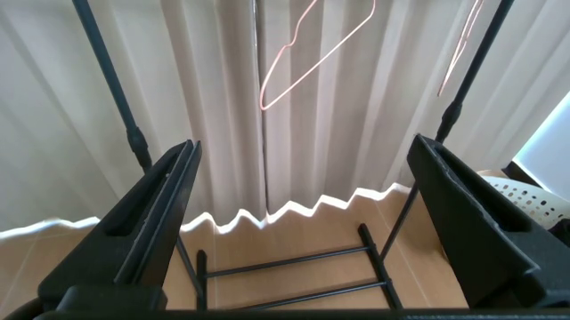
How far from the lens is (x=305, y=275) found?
1253 mm

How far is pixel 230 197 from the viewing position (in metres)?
1.334

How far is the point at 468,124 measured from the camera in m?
1.315

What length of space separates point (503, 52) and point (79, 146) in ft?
5.157

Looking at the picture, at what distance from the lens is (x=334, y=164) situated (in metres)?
1.363

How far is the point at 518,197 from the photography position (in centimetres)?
123.1

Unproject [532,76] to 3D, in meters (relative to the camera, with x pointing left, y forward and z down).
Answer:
(-1.029, 1.181, -0.345)

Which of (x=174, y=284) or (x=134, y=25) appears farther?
(x=174, y=284)

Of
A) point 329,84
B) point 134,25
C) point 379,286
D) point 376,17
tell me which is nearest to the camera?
point 134,25

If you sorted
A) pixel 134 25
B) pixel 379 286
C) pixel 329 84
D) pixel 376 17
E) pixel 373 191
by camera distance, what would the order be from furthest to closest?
1. pixel 373 191
2. pixel 379 286
3. pixel 329 84
4. pixel 376 17
5. pixel 134 25

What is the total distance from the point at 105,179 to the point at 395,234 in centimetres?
114.0

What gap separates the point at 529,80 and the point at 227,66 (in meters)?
1.238

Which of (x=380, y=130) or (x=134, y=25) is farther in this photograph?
(x=380, y=130)

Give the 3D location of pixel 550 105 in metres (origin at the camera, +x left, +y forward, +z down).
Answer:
(-1.254, 1.338, -0.254)

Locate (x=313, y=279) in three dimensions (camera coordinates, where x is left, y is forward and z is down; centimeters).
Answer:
(-13.3, 123.7, 51.2)

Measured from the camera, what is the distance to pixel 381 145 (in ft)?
4.399

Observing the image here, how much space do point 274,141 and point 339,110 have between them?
0.286 meters

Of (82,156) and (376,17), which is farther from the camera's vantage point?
(82,156)

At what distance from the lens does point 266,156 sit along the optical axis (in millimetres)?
1160

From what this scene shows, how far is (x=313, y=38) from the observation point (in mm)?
891

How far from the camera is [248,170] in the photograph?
122.5cm

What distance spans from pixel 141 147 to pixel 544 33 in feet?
4.554

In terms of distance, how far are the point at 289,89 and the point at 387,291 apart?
35.36 inches
